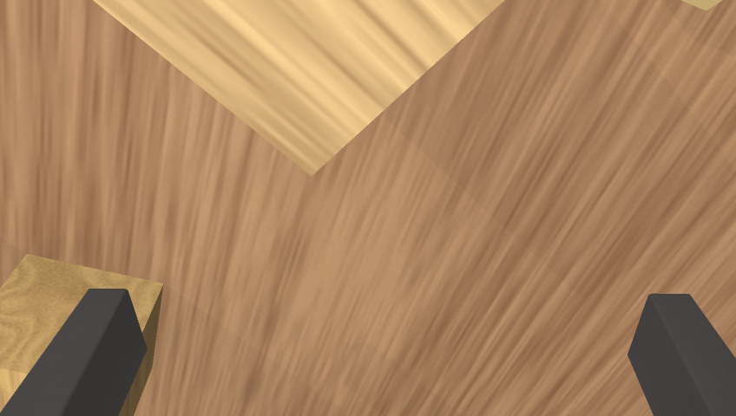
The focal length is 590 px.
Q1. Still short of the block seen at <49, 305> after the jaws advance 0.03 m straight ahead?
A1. no

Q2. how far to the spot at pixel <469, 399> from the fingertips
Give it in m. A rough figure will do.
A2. It's 0.06 m.

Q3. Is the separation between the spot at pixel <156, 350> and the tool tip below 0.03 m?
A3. no

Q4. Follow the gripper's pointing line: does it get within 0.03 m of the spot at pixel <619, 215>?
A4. no

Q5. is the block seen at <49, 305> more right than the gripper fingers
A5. no

